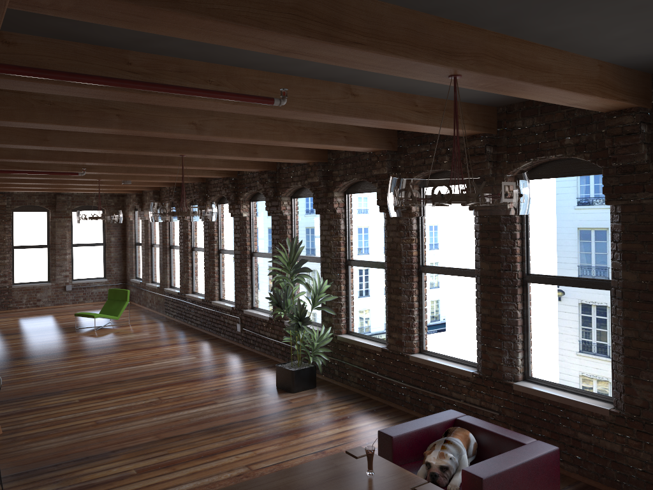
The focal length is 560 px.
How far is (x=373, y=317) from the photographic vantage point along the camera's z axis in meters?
7.53

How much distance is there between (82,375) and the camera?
8.60 metres

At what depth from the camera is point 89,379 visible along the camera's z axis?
329 inches

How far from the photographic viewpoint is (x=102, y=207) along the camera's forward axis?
16.4 m

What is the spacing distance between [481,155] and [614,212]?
4.32 feet

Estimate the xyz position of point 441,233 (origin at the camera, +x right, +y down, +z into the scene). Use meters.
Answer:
(1.33, 0.17, 6.52)

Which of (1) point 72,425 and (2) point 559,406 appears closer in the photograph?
(2) point 559,406

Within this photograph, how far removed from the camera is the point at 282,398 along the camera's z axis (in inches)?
289

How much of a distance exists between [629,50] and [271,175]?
6.16m

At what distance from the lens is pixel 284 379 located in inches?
302

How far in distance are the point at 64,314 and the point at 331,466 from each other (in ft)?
41.1

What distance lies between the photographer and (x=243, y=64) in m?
3.91

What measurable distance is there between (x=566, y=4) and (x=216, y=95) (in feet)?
6.36

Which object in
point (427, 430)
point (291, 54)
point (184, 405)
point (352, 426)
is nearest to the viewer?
point (291, 54)

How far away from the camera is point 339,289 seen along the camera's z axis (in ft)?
26.2

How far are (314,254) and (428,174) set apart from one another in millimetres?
5871

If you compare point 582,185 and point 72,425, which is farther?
point 72,425

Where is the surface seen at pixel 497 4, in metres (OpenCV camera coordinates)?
(0.87, -1.10, 2.89)

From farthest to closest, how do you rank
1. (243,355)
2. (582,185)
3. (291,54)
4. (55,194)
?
1. (55,194)
2. (243,355)
3. (582,185)
4. (291,54)

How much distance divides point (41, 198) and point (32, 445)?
11.1 meters

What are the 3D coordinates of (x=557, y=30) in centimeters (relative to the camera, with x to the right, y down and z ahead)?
(135, -110, 331)

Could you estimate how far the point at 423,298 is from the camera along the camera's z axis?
6.74m

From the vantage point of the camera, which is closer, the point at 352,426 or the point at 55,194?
the point at 352,426
